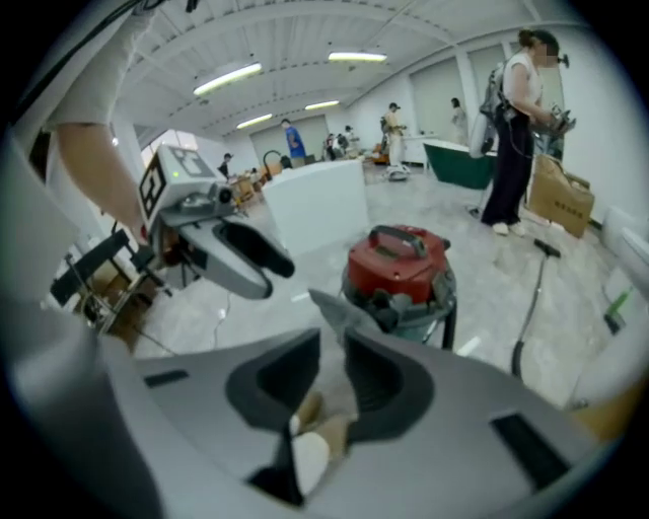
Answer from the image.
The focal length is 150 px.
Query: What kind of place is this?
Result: A large, white-walled indoor workspace
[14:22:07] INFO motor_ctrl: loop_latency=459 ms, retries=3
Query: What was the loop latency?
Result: 459 ms
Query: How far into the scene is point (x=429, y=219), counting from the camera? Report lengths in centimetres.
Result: Approx. 118.3cm.
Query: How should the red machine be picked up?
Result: Grip it by the handle on top and lift it upright, keeping clear of any hose.
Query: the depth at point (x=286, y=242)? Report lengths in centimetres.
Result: Approx. 110.3cm.
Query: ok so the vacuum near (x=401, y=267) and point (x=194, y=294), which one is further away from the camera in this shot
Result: Point (x=194, y=294).
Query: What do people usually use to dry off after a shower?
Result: A towel
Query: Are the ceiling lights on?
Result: Yes, they're lit.
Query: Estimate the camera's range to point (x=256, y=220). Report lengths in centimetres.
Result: Approx. 230.9cm.
